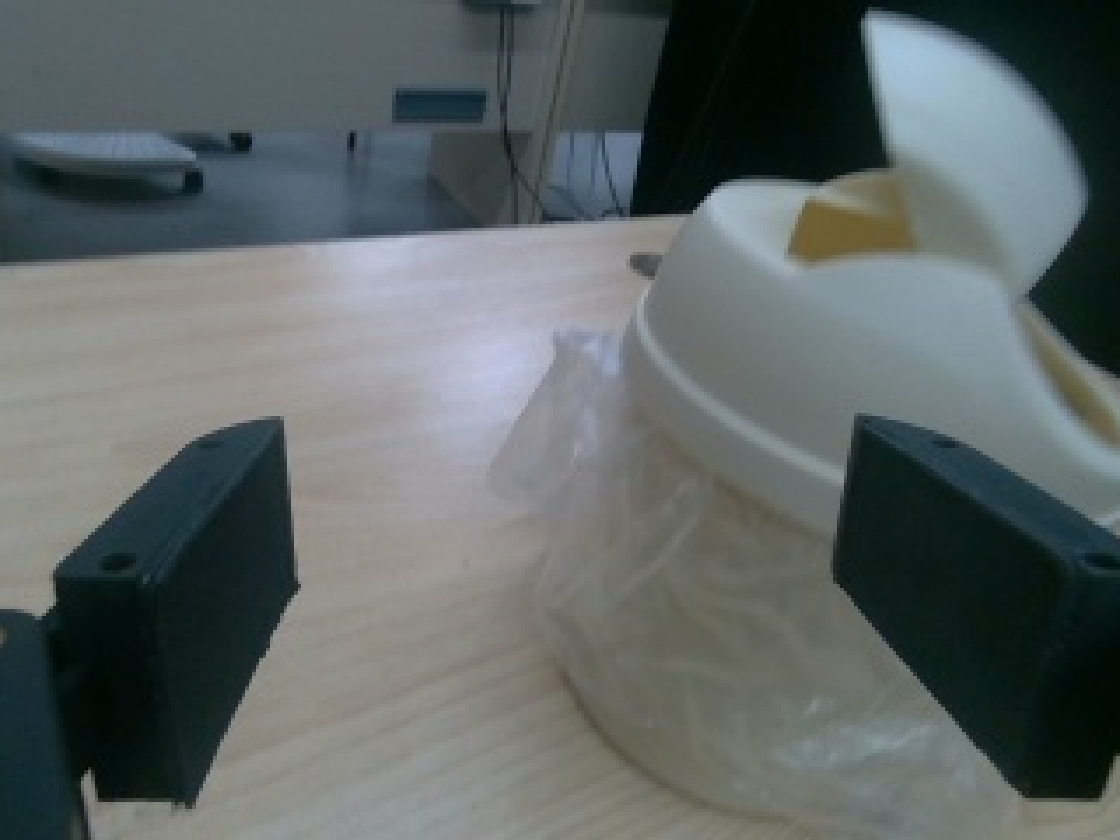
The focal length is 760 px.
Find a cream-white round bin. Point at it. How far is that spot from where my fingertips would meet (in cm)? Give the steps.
Where the fingertips would meet: at (551, 470), depth ≈ 11.4 cm
Cream-white round bin: at (673, 453), depth ≈ 19.1 cm
Forward = object depth − fingertip depth = 19.1 − 11.4 = 7.7 cm
Right of the fingertips ≈ 3.7 cm
Down from the fingertips ≈ 0.1 cm
Straight-line distance = √(forward² + right² + down²) = √(7.7² + 3.7² + 0.1²) = 8.5 cm
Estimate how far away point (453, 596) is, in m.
0.301
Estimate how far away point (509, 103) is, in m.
1.656
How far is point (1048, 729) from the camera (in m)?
0.069
